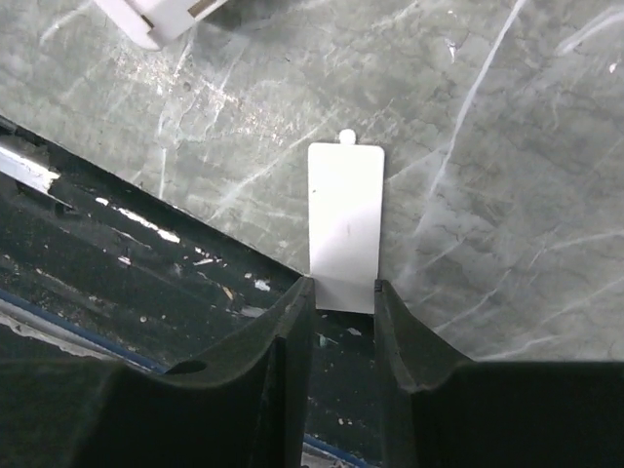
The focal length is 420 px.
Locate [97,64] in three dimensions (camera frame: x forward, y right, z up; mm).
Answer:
(138, -66, 53)

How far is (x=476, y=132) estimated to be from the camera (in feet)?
0.405

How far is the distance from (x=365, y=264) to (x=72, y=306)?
12.0 cm

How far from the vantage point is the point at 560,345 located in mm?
148

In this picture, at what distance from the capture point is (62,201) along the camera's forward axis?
160mm

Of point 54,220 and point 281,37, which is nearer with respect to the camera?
point 281,37

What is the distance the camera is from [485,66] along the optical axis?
0.380 ft

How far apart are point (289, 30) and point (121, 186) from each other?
0.265ft

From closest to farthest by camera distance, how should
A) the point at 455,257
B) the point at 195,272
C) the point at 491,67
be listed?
the point at 491,67
the point at 455,257
the point at 195,272

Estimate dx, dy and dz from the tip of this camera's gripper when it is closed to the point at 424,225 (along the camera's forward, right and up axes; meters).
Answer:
(-0.010, 0.027, 0.021)

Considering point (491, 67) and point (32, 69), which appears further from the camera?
point (32, 69)

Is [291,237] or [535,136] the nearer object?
[535,136]

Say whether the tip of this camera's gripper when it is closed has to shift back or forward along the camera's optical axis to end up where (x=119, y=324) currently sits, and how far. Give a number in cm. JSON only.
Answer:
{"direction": "forward", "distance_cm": 3.1}

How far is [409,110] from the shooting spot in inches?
4.92

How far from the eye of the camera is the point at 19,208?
16.5 centimetres

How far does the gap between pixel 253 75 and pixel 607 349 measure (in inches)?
6.16

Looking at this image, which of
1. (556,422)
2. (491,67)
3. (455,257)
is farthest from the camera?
(455,257)

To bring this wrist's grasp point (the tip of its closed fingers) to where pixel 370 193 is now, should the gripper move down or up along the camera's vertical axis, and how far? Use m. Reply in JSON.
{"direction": "up", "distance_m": 0.031}

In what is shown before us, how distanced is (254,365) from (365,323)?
3.56 inches

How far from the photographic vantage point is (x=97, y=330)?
182 millimetres

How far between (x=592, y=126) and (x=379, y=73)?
6.5 cm

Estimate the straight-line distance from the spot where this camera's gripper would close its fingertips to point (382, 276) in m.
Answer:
0.014

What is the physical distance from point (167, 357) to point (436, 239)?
0.120 meters

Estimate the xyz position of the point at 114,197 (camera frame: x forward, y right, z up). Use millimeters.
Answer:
(158, -69, 13)

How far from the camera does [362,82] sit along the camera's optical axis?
0.408ft

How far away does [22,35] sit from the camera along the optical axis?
0.457 feet

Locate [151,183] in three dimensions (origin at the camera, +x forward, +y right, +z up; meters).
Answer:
(0.152, -0.054, 0.017)
